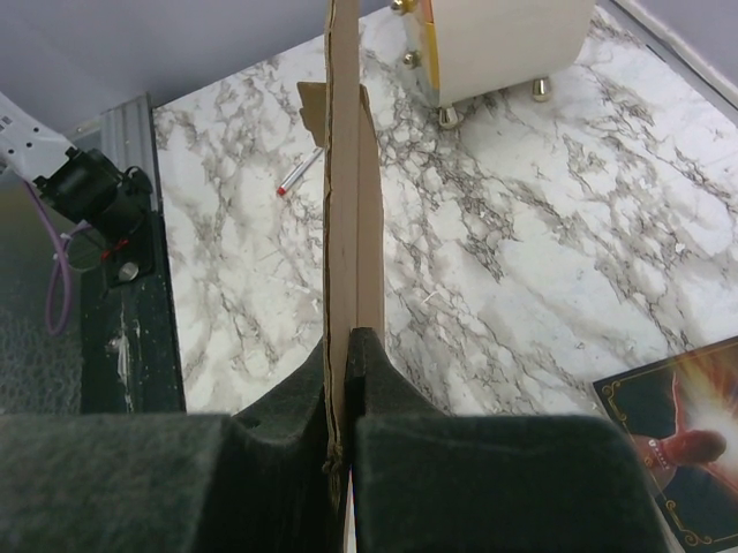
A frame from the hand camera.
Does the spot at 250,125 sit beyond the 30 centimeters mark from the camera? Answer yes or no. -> Yes
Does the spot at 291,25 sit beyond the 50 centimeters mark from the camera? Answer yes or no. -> Yes
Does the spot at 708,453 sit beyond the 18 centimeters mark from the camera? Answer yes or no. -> Yes
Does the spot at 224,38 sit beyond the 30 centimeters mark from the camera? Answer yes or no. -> Yes
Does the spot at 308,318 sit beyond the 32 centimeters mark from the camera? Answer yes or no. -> Yes
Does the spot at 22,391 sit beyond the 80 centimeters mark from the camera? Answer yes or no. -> No
